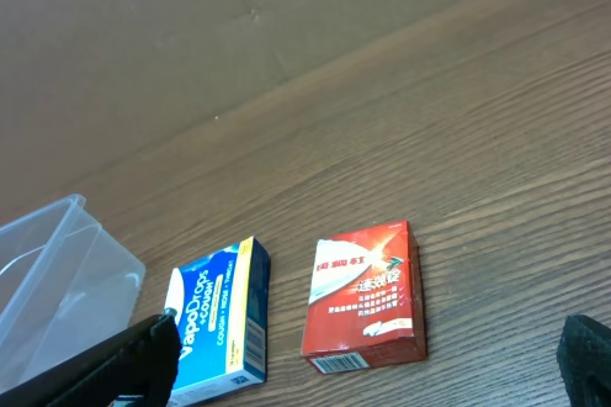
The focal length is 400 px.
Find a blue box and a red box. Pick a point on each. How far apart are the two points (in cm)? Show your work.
Blue box: at (219, 310), depth ≈ 29.0 cm
Red box: at (360, 297), depth ≈ 24.8 cm
Offset across the image ≈ 10.5 cm
Depth offset = 29.0 - 24.8 = 4.2 cm
Straight-line distance = sqrt(offset across the image^2 + depth offset^2) = sqrt(10.5^2 + 4.2^2) = 11.3 cm
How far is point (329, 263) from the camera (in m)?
0.28
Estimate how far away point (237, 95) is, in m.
0.63
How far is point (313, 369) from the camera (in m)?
0.26
